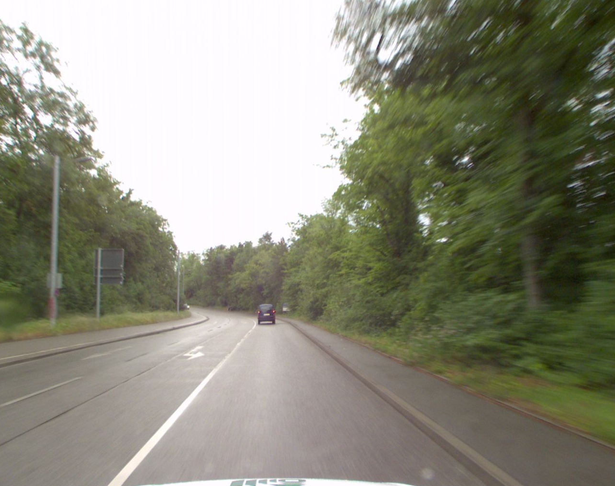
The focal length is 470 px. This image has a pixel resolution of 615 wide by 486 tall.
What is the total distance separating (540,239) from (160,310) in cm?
4549

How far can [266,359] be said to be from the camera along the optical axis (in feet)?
43.3

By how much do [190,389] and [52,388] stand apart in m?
2.70

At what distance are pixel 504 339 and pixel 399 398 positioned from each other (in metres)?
3.88

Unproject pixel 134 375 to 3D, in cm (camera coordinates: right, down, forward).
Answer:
(-396, 299, 1004)

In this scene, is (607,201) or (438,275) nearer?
(607,201)

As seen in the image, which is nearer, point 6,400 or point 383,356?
point 6,400

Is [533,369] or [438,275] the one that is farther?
[438,275]

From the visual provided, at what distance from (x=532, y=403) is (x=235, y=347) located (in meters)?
13.0

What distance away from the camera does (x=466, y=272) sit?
51.5 feet

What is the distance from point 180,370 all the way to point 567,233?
28.1 ft

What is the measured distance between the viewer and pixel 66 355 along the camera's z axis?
14191 millimetres

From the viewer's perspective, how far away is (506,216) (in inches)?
354

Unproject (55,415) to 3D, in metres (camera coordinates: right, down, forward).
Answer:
(-3.56, 2.38, 6.00)

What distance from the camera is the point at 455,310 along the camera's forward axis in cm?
1151

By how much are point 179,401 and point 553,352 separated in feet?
21.0

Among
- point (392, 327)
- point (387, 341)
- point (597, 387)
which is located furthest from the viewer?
point (392, 327)

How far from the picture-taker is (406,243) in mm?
22112

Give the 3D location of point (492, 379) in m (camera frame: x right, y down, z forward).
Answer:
(3.05, 2.28, 7.92)

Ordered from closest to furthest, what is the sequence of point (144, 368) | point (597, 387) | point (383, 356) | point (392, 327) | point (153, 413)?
1. point (153, 413)
2. point (597, 387)
3. point (144, 368)
4. point (383, 356)
5. point (392, 327)

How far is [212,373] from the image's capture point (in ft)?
33.7

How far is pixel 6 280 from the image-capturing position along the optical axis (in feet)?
69.3

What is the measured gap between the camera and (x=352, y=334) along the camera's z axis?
65.5 feet
